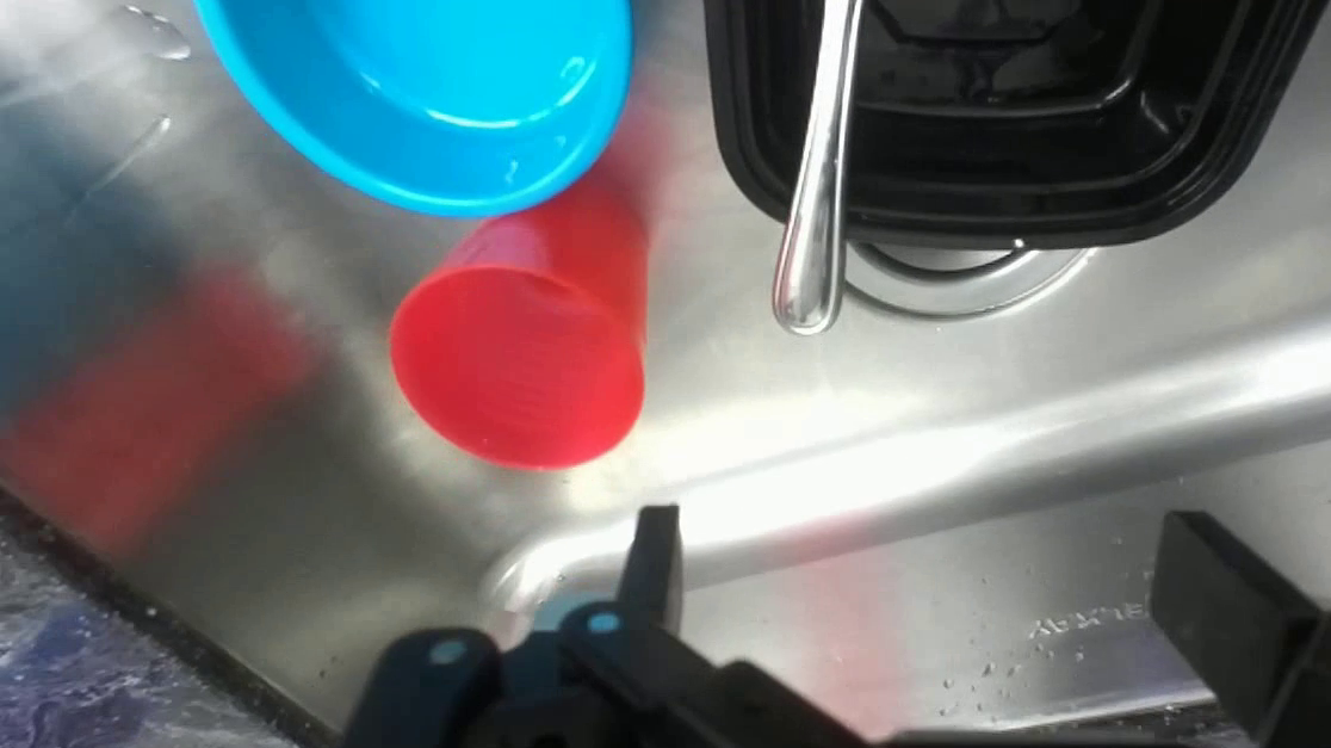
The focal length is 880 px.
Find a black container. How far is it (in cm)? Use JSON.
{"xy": [1073, 150], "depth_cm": 25.1}
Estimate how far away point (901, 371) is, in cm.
35.3
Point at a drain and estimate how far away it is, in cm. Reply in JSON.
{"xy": [946, 284], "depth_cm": 33.1}
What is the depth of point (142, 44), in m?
0.279
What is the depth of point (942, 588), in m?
0.346
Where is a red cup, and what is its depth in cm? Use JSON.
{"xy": [521, 323], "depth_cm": 26.6}
